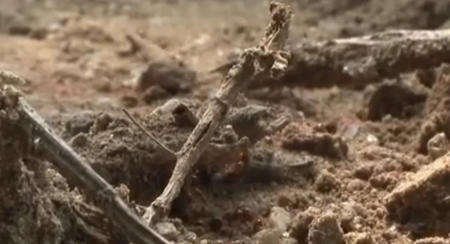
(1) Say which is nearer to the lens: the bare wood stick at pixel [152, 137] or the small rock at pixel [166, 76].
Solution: bare wood stick
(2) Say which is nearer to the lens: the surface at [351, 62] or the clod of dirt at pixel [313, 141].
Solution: clod of dirt at pixel [313, 141]
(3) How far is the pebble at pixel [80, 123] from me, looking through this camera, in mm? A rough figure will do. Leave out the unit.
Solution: 478
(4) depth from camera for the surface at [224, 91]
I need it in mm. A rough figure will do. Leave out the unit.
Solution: 434
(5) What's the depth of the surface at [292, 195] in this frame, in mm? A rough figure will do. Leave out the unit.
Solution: 466
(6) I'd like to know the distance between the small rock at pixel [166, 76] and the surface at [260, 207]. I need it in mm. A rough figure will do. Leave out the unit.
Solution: 164
